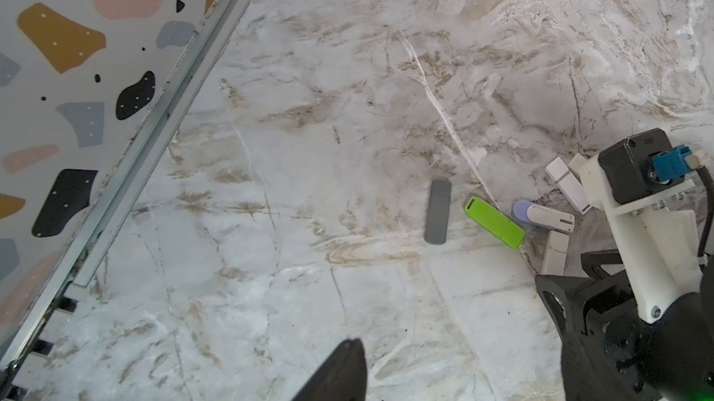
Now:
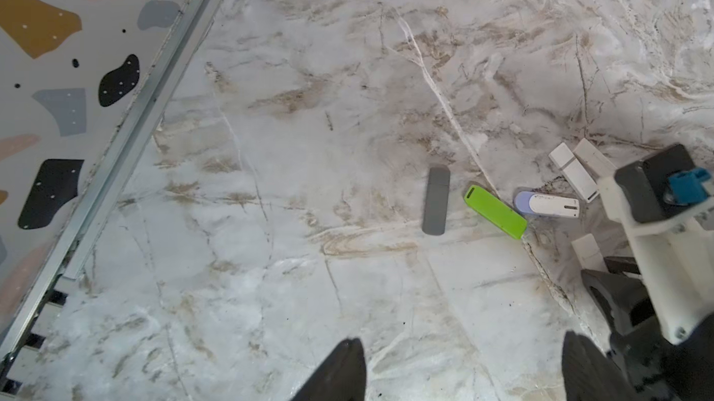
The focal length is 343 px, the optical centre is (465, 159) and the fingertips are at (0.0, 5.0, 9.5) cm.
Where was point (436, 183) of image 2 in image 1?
[438, 195]
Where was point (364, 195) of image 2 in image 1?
[369, 206]
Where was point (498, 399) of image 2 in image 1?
out of view
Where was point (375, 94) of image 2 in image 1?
[380, 110]
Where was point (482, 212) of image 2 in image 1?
[481, 223]
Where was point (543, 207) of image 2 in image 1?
[540, 218]
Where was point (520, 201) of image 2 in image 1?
[518, 211]
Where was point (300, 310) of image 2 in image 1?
[305, 317]
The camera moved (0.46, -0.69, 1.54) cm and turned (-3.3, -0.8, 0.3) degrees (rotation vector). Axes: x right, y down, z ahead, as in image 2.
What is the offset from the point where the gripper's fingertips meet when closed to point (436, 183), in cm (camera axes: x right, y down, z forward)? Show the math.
Match in image 1: (438, 195)
Lens distortion: small
Without the rotation = (438, 195) rotated by (3.3, 0.8, -0.3) degrees = (443, 175)
Parallax in y = 175 − 183 = -8 px, too small to triangulate
Estimated depth ≈ 29.3 cm
Right of the camera = (x − centre x) × depth / focal length = (436 − 465) × 29.3 / 343 = -2.5 cm
Down from the camera = (y − centre y) × depth / focal length = (183 − 159) × 29.3 / 343 = 2.1 cm
From the fingertips = (right, down, depth) − fingertips = (-2.5, 2.1, 29.3) − (0.0, 5.0, 9.5) = (-2.5, -2.9, 19.8) cm
If I closed now, would that point be between the fingertips? no
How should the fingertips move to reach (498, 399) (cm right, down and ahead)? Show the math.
Match in image 1: out of view, so can't triangulate
Estimated depth ≈ 27.1 cm
Right of the camera ≈ 2.6 cm
Down from the camera ≈ 17.8 cm
From the fingertips = (right, down, depth) − fingertips = (2.6, 17.8, 27.1) − (0.0, 5.0, 9.5) = (2.6, 12.8, 17.6) cm
If I closed now, would that point be between the fingertips? no
